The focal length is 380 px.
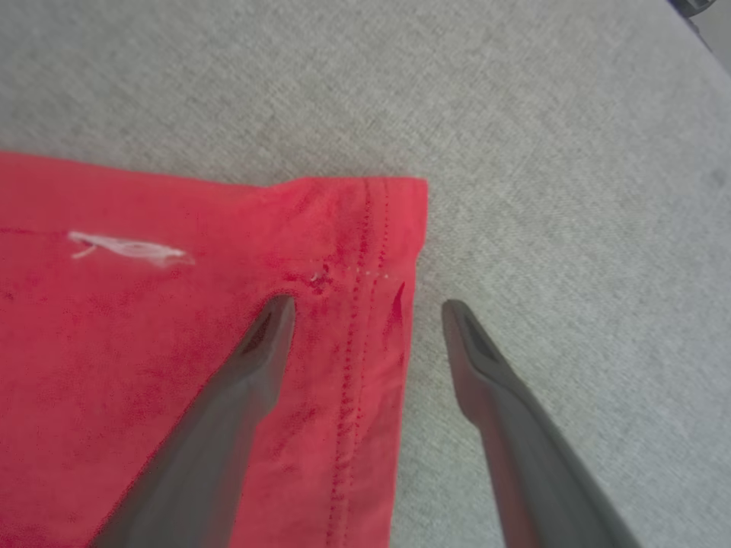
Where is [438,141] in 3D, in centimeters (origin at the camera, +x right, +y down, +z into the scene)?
(2.3, -4.2, 11.9)

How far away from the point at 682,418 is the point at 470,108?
0.475 feet

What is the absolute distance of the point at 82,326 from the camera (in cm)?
9.0

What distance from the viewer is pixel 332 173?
0.110m

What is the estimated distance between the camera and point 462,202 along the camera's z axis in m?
0.121

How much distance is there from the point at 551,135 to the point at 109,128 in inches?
5.36

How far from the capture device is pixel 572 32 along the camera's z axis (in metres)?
0.135

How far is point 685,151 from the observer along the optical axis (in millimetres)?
150

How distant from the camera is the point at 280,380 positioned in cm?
8.8

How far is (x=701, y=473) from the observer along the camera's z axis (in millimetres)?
151

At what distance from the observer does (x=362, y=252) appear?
10.3 centimetres

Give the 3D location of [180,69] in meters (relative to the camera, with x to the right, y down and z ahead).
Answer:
(-0.050, -0.055, 0.099)

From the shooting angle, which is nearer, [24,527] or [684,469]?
[24,527]

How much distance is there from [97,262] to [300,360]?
57mm

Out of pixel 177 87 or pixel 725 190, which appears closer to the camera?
pixel 177 87

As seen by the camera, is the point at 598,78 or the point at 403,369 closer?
the point at 403,369

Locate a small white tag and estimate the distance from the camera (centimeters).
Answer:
(125, 248), 9.1 centimeters

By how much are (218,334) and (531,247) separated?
4.02 inches
